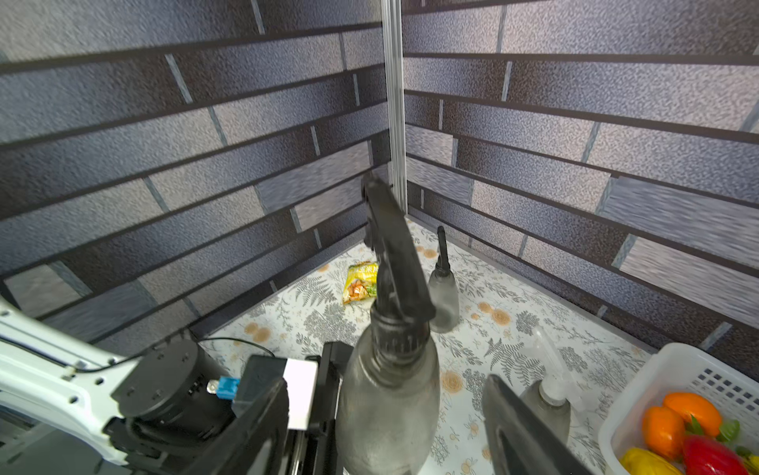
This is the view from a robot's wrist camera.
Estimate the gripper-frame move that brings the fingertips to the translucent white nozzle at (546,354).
Right: 8.2 inches, down: 7.4 inches and forward: 7.3 inches.
